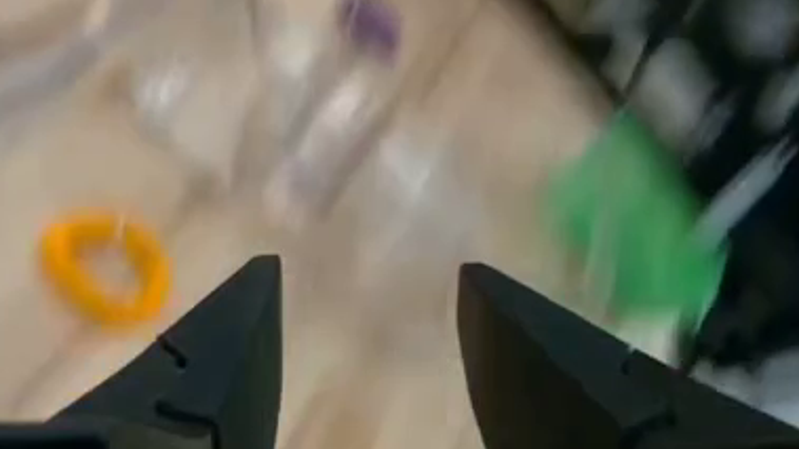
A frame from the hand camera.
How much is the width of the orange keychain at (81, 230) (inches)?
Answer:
2.0
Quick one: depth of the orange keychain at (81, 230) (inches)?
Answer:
10.0
